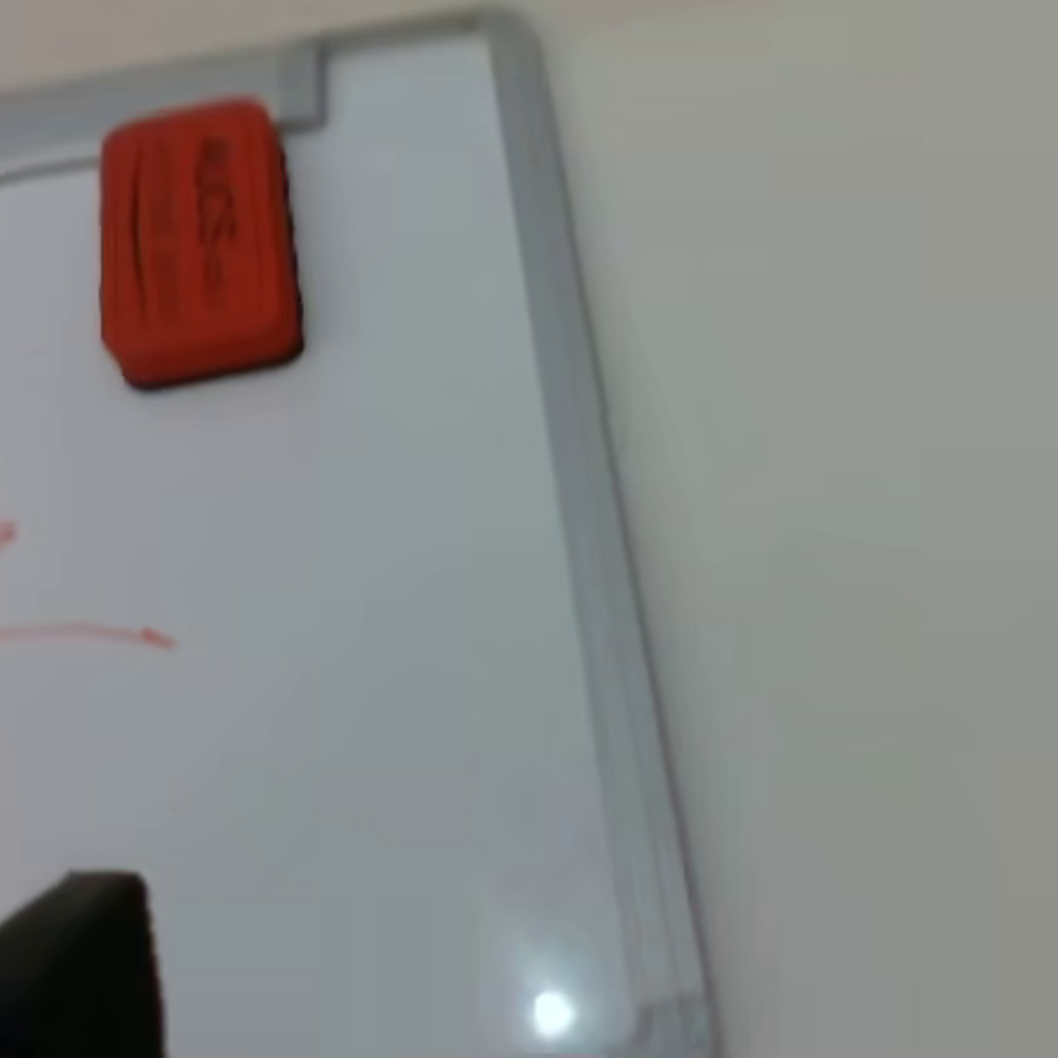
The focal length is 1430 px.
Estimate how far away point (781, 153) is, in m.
0.47
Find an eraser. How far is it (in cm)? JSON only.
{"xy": [201, 236], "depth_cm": 44.6}
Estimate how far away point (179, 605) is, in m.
0.40
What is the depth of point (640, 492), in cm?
40.6
